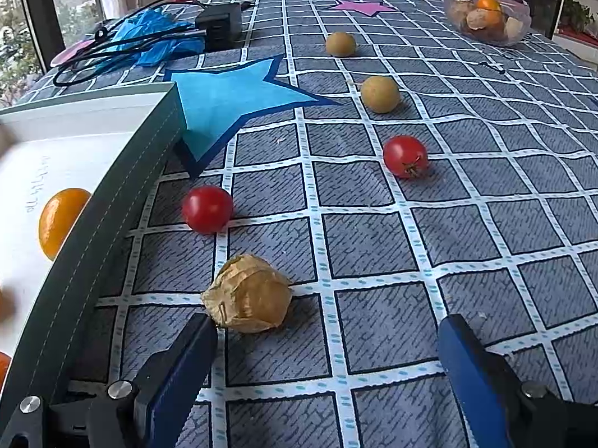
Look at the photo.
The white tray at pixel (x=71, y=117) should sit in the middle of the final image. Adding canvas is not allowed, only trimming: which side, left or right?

Right.

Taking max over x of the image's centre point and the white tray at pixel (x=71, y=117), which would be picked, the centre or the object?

The centre.

